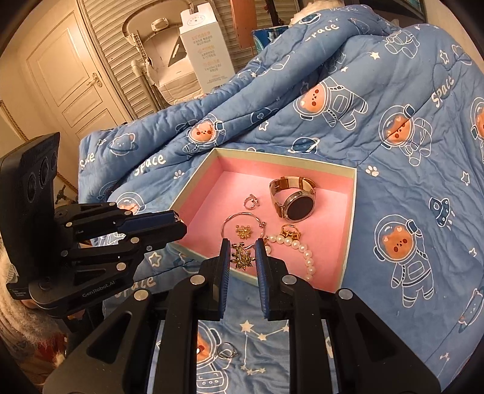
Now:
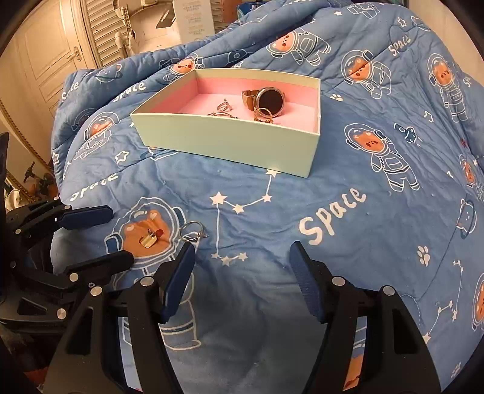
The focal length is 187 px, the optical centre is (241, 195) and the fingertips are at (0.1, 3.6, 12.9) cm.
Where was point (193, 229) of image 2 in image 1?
[227, 347]
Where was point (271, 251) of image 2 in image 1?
[283, 366]
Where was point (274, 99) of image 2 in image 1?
[304, 205]
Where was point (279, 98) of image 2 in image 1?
[309, 203]
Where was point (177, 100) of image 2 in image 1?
[200, 189]
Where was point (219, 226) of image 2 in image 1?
[247, 349]
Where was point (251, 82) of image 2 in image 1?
[279, 169]
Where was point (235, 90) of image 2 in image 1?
[261, 173]
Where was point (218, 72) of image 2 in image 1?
[241, 154]
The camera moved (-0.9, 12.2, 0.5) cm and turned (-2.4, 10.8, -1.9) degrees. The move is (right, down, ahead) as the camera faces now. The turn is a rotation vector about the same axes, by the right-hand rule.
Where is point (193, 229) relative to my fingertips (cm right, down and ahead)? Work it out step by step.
In image 1: (227, 347)
Lens distortion: too large to triangulate
Estimated depth ≈ 13.8 cm
Right of the camera ≈ -3.7 cm
Down from the camera ≈ 2.6 cm
From the fingertips = (right, down, depth) - fingertips = (-3.7, 2.6, 13.8) - (0.1, 3.6, 12.9) = (-3.8, -1.0, 0.9) cm
Would closing now pinch that exact spot? maybe
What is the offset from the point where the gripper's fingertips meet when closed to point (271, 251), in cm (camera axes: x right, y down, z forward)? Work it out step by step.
In image 1: (283, 366)
Lens distortion: too large to triangulate
Estimated depth ≈ 12.4 cm
Right of the camera = (x - centre x) · depth / focal length = (271 - 241) · 12.4 / 187 = 2.0 cm
Down from the camera = (y - centre y) · depth / focal length = (251 - 195) · 12.4 / 187 = 3.7 cm
From the fingertips = (right, down, depth) - fingertips = (2.0, 3.7, 12.4) - (0.1, 3.6, 12.9) = (1.9, 0.1, -0.5) cm
Would closing now pinch that exact spot? yes
